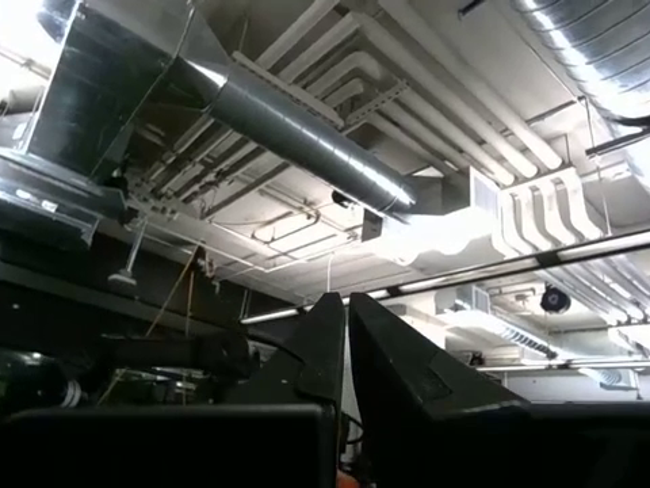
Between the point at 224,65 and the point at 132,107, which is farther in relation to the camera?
the point at 132,107

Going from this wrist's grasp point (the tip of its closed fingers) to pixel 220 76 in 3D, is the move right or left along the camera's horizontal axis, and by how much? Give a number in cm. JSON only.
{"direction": "left", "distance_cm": 51.3}

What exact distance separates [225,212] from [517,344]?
3.41 meters

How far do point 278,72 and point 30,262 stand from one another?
3.24 meters

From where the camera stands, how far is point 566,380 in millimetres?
4851

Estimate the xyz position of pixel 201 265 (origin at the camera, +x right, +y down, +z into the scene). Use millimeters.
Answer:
(-1385, 234, 4875)

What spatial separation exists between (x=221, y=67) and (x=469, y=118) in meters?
1.45

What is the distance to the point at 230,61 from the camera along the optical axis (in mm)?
2167

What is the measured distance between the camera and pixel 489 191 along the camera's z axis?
10.019ft

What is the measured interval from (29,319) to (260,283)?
229.9 cm

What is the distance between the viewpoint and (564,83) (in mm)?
2391

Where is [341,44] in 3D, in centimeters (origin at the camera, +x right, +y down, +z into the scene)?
(8.8, -105.7, 232.1)

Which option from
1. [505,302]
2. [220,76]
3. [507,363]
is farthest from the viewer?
[507,363]

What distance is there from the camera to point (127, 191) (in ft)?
12.12

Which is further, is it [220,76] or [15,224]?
[15,224]

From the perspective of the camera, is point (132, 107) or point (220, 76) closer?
point (220, 76)

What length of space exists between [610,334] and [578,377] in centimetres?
63.7

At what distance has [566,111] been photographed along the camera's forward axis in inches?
100.38

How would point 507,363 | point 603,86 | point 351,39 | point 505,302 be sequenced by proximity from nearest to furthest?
1. point 603,86
2. point 351,39
3. point 505,302
4. point 507,363

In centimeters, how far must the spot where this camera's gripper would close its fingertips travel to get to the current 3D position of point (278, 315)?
506.5

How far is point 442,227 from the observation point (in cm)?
310.2

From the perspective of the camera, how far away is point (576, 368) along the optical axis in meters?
4.77

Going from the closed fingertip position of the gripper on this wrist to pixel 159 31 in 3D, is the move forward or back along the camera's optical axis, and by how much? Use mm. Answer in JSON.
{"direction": "forward", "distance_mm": 1898}

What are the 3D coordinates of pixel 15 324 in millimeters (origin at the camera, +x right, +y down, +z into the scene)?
(-2854, 744, 3938)

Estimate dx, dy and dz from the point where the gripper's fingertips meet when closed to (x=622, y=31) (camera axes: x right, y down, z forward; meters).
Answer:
(1.082, -0.795, 1.517)

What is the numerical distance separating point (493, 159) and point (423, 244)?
2.593 feet

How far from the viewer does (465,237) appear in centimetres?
317.2
